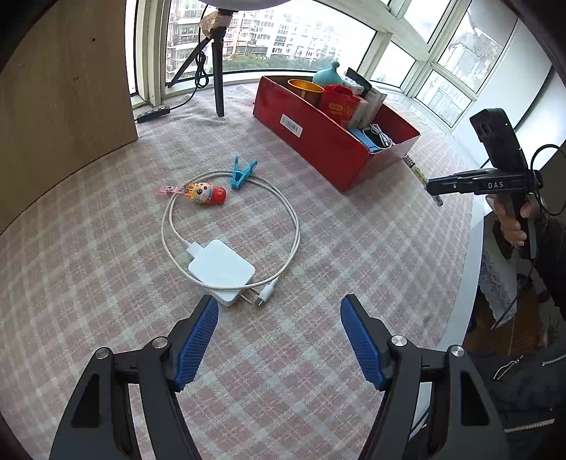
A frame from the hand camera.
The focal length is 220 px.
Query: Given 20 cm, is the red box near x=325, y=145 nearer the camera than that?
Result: no
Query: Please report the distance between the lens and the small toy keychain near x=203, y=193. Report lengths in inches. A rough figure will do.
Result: 9 in
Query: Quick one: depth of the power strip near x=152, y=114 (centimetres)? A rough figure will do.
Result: 30 cm
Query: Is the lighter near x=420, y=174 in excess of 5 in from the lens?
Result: yes
